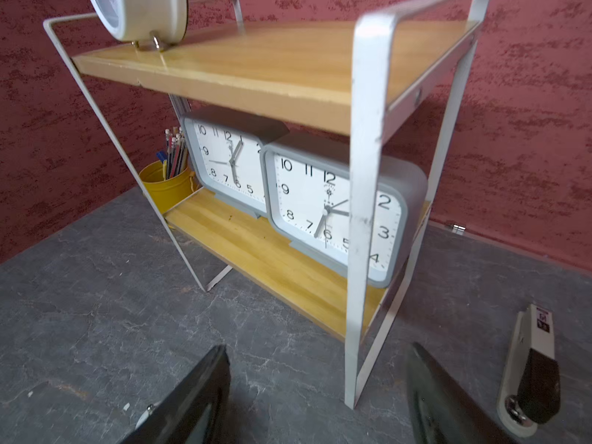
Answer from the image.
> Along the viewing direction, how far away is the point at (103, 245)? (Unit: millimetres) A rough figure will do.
roughly 561 mm
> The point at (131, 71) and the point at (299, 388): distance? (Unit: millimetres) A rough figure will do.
roughly 352 mm
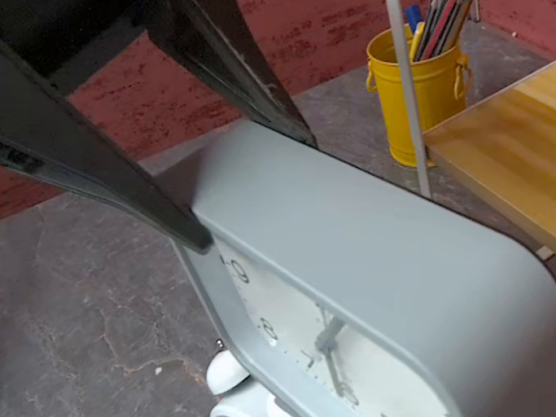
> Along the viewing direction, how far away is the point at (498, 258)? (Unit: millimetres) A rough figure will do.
roughly 124 mm
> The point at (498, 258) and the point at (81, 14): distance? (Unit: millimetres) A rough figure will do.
roughly 152 mm
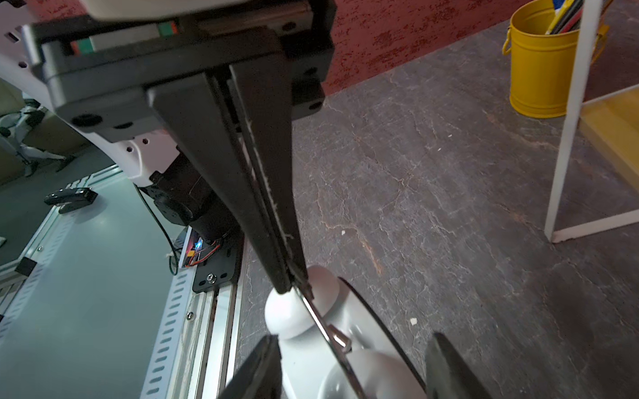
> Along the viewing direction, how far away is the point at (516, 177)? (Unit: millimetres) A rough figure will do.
roughly 358 mm
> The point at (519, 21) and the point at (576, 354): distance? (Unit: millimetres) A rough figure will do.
roughly 366 mm
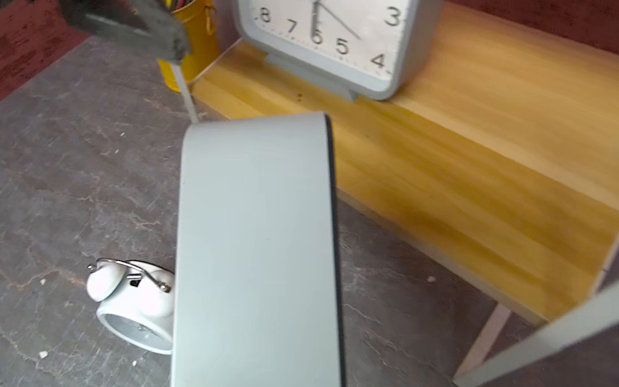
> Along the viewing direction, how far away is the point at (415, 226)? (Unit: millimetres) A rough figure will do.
roughly 229 mm
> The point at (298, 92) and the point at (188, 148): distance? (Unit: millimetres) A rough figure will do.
roughly 203 mm
